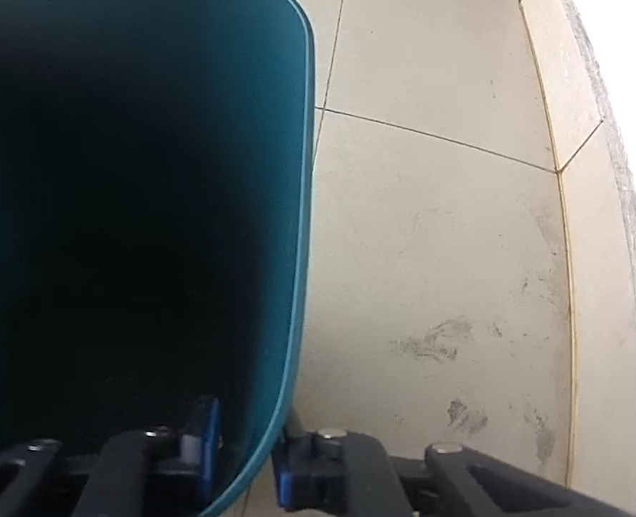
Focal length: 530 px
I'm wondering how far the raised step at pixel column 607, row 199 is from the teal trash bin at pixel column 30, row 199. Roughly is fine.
48cm.

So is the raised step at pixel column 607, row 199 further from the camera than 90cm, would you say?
No.

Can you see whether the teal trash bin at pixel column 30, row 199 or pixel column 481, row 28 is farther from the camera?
Pixel column 481, row 28.

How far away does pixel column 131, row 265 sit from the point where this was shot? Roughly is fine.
35cm.

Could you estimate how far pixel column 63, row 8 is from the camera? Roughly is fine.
19cm.

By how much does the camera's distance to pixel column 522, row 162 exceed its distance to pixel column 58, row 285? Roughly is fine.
23cm.

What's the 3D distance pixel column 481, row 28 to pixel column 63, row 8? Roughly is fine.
64cm.

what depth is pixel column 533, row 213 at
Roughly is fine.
53cm.

